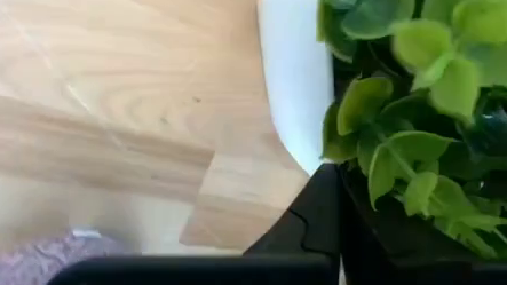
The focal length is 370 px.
- fingertips to the white pot @ x=296, y=73 (cm): 6.1
